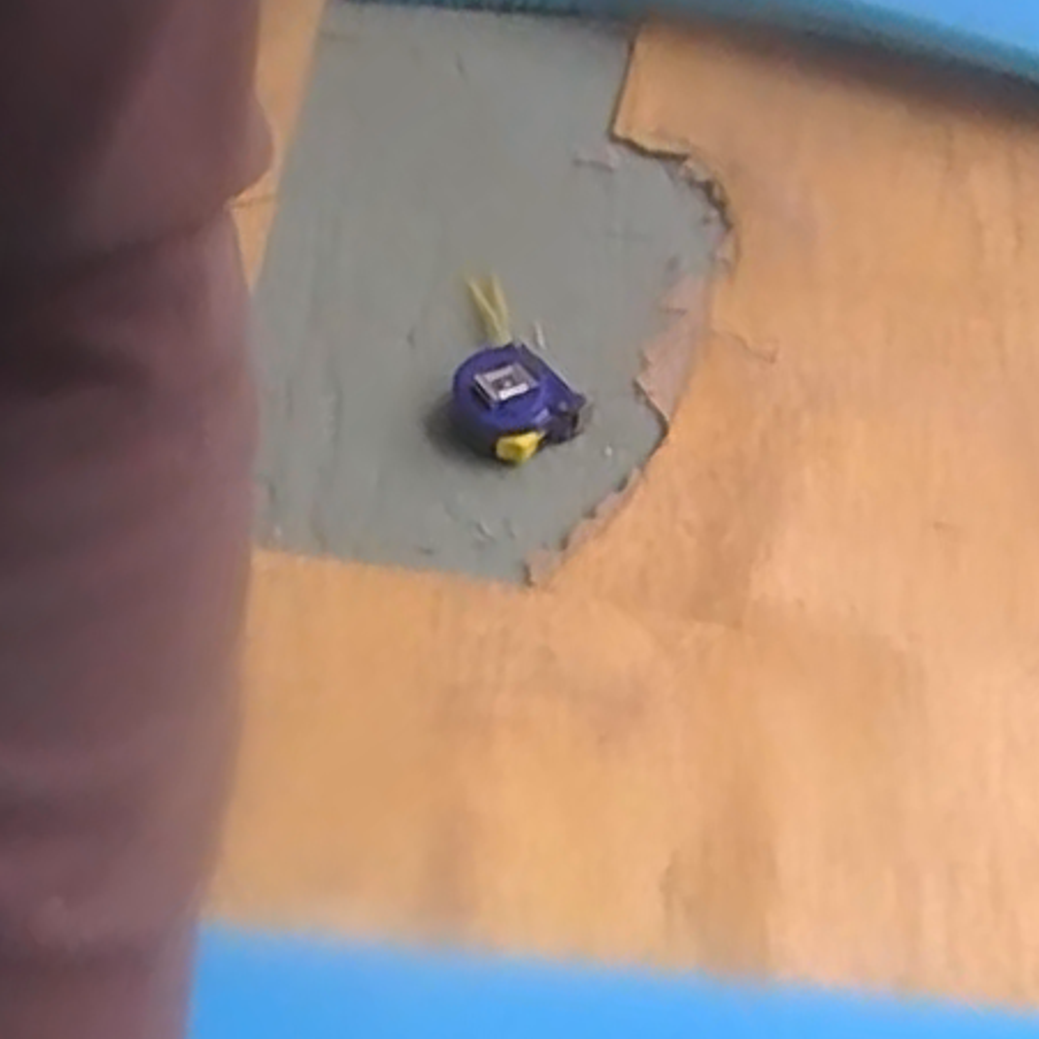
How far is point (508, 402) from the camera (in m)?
0.674
